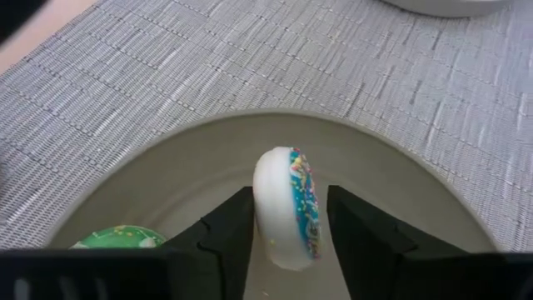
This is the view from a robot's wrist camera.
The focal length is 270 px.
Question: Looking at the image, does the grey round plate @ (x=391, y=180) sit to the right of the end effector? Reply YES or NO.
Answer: YES

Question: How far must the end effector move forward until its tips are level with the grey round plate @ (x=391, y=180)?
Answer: 2.6 cm

